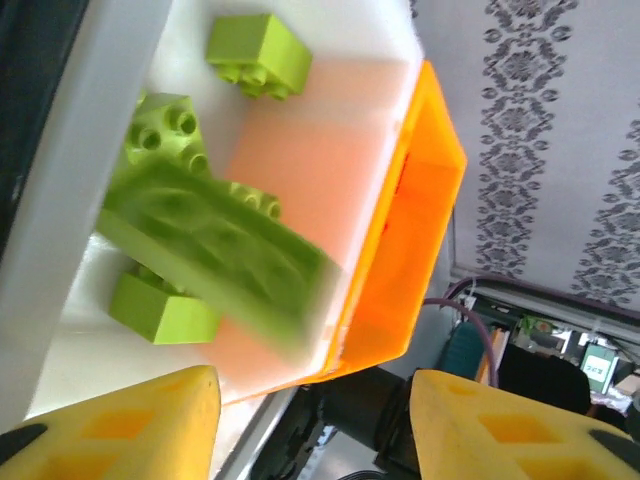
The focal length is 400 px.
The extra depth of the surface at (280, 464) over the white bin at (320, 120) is 141 millimeters.
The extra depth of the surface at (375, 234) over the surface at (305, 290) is 51 millimeters.
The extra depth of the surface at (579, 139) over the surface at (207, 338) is 226 millimeters.
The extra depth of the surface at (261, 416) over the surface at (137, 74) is 223 millimeters.
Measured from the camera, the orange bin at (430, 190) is 259 millimeters away.
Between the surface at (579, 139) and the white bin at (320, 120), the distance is 349 millimeters.
